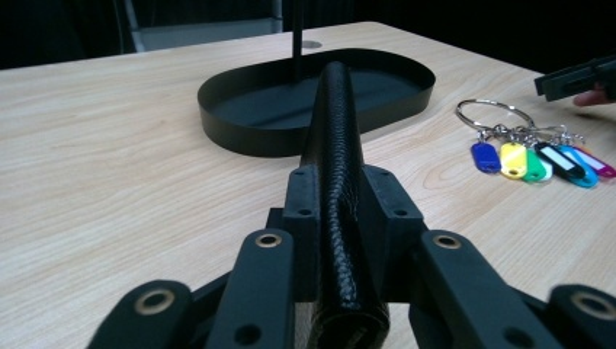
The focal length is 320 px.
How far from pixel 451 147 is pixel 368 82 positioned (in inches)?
6.67

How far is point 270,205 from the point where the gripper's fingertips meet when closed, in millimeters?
134

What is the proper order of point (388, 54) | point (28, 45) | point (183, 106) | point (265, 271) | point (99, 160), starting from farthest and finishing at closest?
point (28, 45)
point (388, 54)
point (183, 106)
point (99, 160)
point (265, 271)

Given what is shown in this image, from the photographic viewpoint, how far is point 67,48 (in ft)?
4.031

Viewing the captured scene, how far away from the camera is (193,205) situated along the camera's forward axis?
0.236 metres

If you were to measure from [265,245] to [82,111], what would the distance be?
36.5 cm

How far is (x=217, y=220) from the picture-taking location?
0.225 m

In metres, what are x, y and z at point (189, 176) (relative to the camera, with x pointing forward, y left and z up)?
(0.261, 0.098, -0.002)

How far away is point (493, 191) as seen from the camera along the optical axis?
26.9cm

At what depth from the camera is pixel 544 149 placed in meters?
0.297

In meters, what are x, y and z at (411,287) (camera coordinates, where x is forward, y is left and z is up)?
(0.075, -0.025, -0.027)

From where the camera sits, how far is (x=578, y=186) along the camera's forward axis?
0.280 metres

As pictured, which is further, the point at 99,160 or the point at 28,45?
the point at 28,45

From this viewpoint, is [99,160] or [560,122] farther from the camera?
[560,122]

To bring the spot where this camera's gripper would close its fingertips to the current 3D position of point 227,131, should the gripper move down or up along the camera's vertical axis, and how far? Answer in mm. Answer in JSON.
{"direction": "up", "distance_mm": 46}

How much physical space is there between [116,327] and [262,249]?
28 mm

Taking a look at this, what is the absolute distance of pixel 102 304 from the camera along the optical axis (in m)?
0.172

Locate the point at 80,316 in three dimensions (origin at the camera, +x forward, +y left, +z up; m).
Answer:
(0.166, 0.121, -0.075)

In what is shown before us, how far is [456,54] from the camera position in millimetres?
577

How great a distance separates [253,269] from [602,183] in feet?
1.169

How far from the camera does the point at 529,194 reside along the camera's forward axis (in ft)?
0.881

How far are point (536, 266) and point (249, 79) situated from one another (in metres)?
0.337

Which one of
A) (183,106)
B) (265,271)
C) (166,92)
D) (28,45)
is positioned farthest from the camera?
(28,45)

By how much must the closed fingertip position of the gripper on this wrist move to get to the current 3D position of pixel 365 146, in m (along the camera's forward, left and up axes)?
(0.199, -0.047, 0.036)

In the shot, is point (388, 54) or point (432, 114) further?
point (388, 54)

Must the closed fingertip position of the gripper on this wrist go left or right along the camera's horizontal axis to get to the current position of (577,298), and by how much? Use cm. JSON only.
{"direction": "right", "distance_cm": 3.8}

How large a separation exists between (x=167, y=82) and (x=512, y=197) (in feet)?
1.335
